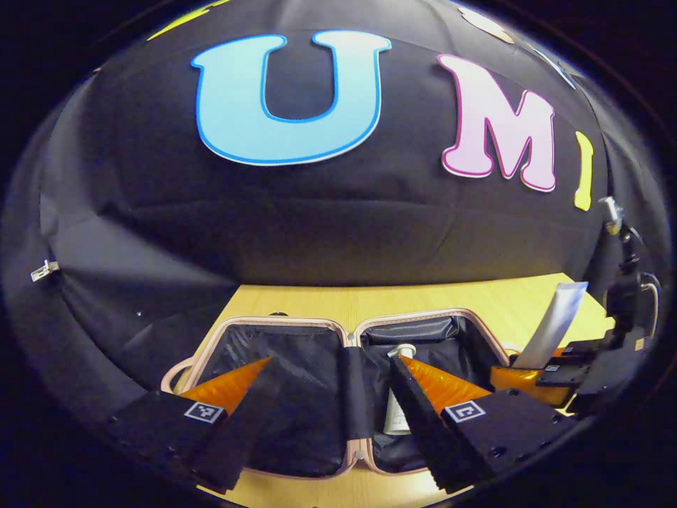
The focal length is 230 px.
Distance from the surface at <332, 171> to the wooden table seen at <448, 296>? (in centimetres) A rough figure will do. Roughly 43cm.
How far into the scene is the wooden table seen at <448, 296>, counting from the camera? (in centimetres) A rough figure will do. Roughly 51cm.
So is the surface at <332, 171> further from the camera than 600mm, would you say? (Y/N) N.
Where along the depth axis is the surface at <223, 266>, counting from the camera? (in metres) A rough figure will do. Roughly 0.48m.
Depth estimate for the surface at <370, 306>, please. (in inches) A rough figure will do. Roughly 19in.
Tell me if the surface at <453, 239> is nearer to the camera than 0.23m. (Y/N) N.
